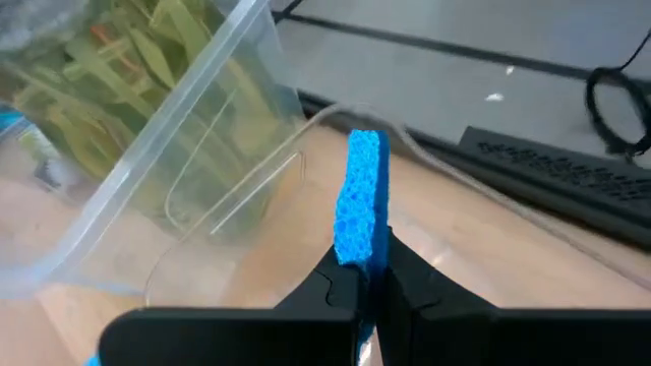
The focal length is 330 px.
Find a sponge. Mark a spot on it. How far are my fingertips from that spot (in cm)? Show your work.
Where the fingertips would meet: pixel (358, 239), depth ≈ 10.9 cm
Sponge: pixel (362, 201), depth ≈ 8.7 cm
Ahead = object depth - fingertip depth = 8.7 - 10.9 = -2.2 cm
Right of the fingertips ≈ -0.1 cm
Down from the fingertips ≈ -1.4 cm
Distance = sqrt(ahead^2 + right^2 + down^2) = sqrt((-2.2)^2 + (-0.1)^2 + (-1.4)^2) = 2.6 cm
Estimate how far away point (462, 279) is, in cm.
23.0
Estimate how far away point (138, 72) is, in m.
0.189
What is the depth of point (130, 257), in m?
0.178
